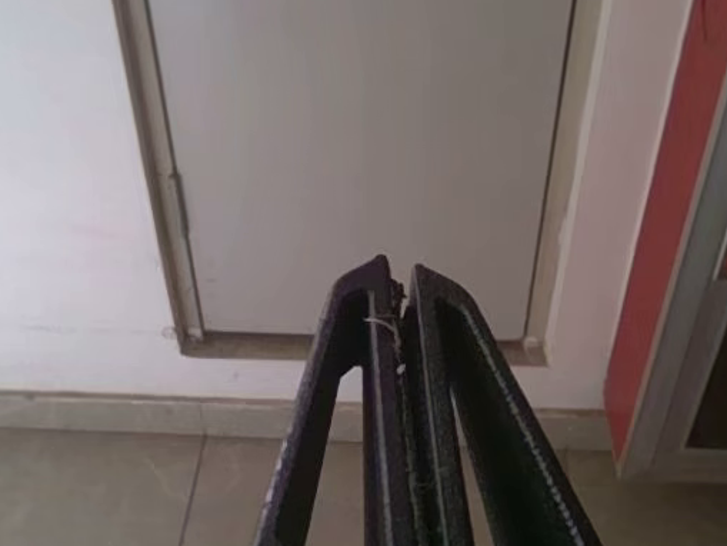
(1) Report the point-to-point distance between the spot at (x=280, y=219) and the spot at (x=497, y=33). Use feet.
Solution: approximately 1.3 ft
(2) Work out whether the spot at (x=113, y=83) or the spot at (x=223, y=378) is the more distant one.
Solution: the spot at (x=223, y=378)
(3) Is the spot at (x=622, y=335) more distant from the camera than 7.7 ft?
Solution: no
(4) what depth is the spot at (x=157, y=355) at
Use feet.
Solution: approximately 4.8 ft
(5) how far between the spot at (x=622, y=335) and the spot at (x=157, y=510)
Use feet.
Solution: approximately 2.5 ft
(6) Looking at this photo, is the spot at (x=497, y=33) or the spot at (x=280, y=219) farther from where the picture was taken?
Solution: the spot at (x=280, y=219)
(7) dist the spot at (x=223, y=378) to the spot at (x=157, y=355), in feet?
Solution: approximately 0.4 ft
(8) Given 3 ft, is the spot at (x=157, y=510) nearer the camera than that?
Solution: no
